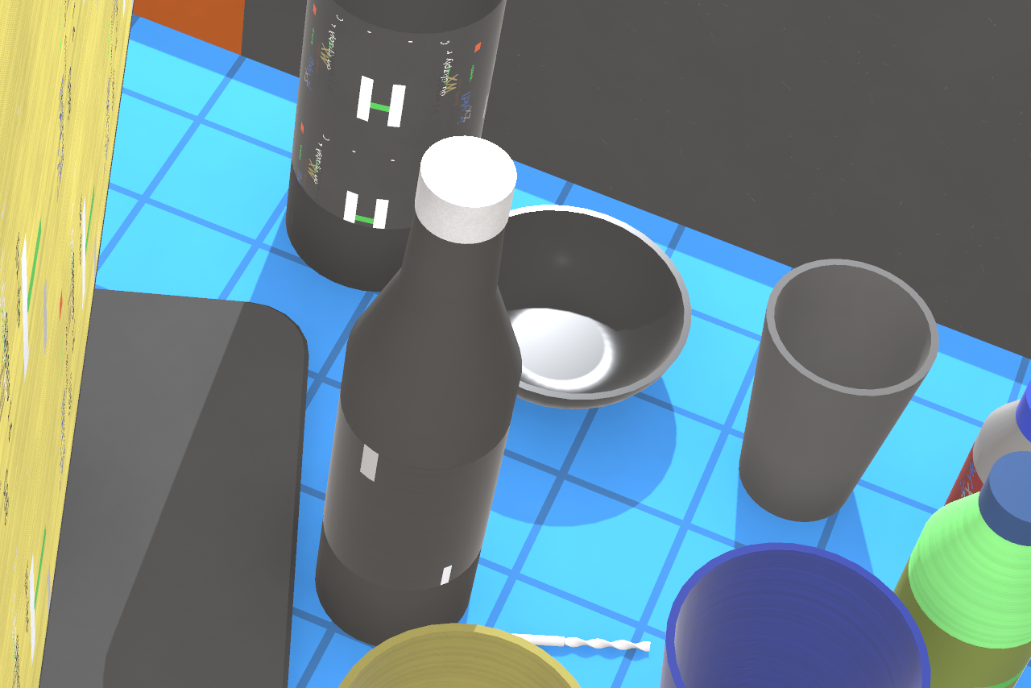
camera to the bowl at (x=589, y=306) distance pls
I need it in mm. 1028
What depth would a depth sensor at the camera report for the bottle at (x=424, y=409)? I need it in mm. 804
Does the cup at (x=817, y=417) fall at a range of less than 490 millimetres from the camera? No.
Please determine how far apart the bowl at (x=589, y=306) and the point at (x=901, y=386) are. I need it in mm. 171
